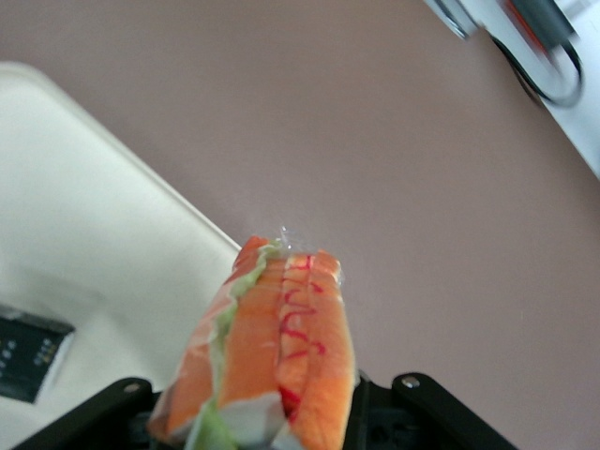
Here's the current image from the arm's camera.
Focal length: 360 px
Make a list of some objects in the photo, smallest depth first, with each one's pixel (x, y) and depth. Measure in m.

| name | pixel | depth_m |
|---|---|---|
| black electronic device | [33, 348] | 0.258 |
| white tray | [92, 239] | 0.296 |

